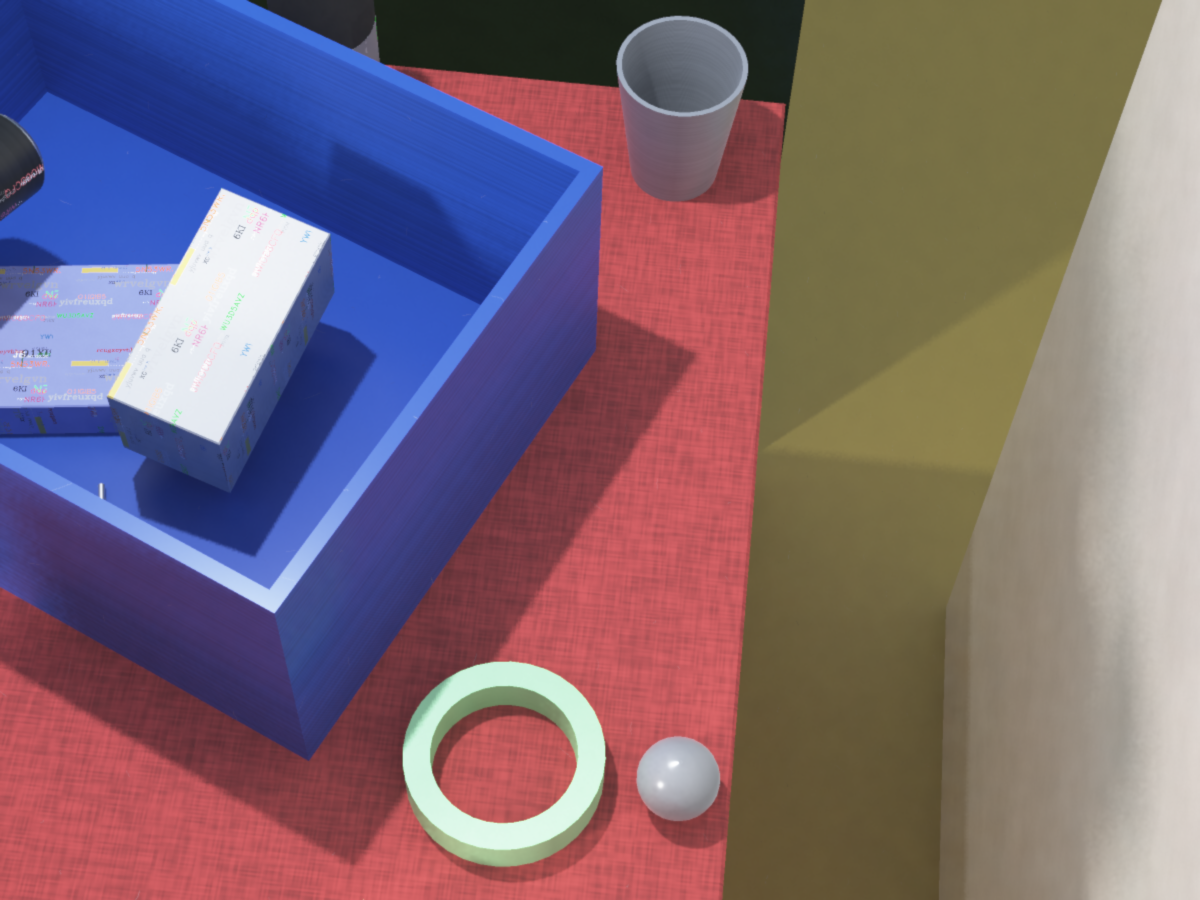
nearer to lens (the box at pixel [223, 340] / the cup at pixel [679, 82]) = the box
distance camera to the ball at pixel [678, 778] = 107.4 cm
extra depth of the spot at [1017, 674] over the spot at [731, 716] = 38.2 cm
straight-line distance the ball at pixel [678, 778] to the cup at pixel [679, 82] = 45.1 cm
the spot at [1192, 357] depth estimate = 109.5 cm
